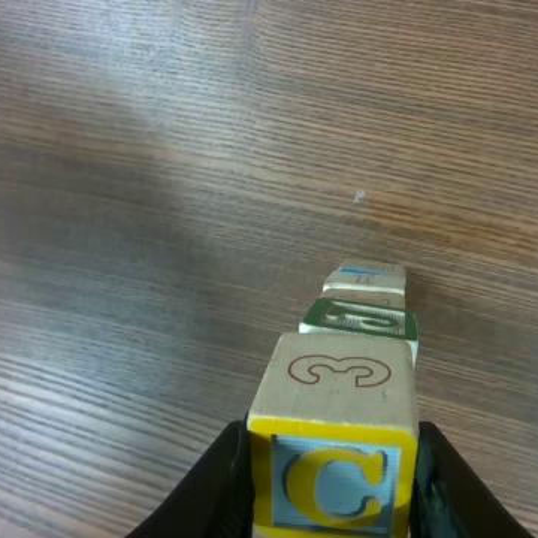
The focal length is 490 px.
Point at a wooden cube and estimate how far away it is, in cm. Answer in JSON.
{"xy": [334, 411], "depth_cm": 8.7}
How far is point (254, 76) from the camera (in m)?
0.230
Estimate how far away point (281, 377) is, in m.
0.096
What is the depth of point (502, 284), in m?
0.230
